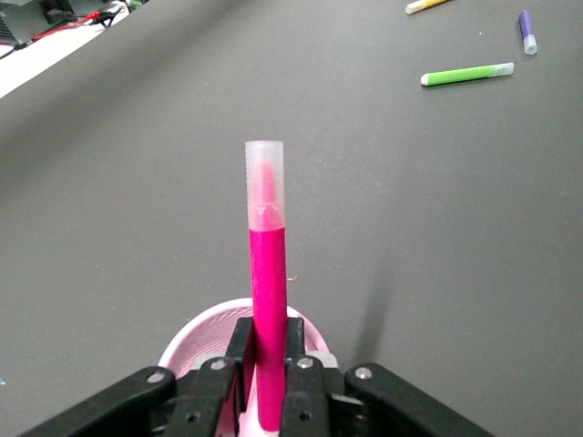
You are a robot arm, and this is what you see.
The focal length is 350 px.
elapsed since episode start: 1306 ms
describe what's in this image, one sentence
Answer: A black gripper holds a bright pink marker upright in front of a pink container, with yellow, green and purple markers lying on a grey surface in the background.
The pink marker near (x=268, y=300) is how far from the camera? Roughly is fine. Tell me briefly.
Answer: Roughly 149 millimetres.
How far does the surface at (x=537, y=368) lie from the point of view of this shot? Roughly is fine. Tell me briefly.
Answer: The surface at (x=537, y=368) sits about 256 millimetres away.
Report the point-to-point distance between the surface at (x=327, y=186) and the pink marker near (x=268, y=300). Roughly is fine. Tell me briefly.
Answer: Roughly 251 millimetres.
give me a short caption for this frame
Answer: Gripper holding a pink marker
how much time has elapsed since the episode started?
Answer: 1306 ms have elapsed.
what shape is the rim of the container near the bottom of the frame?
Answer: The rim is round.
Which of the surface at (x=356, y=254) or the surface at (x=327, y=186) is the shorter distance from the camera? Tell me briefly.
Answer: It's the surface at (x=356, y=254).
